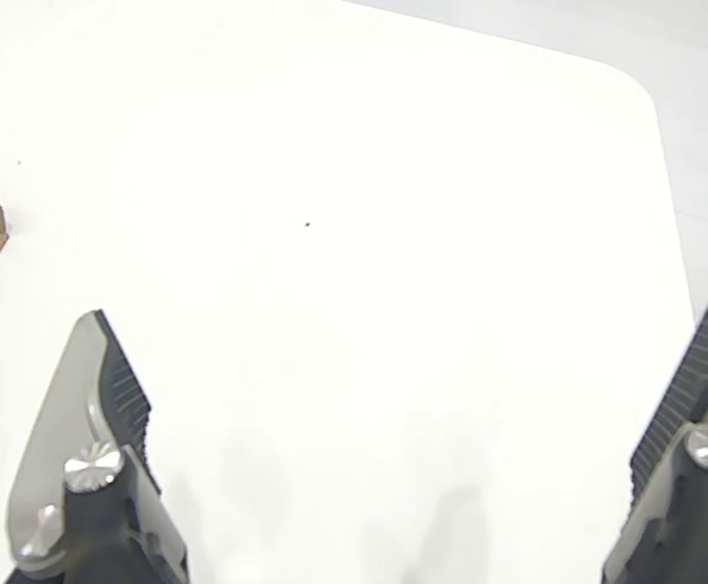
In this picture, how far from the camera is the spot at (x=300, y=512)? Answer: approx. 9.5 inches
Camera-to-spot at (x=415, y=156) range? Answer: approx. 14.9 inches
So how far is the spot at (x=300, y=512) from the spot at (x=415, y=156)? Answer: approx. 9.4 inches
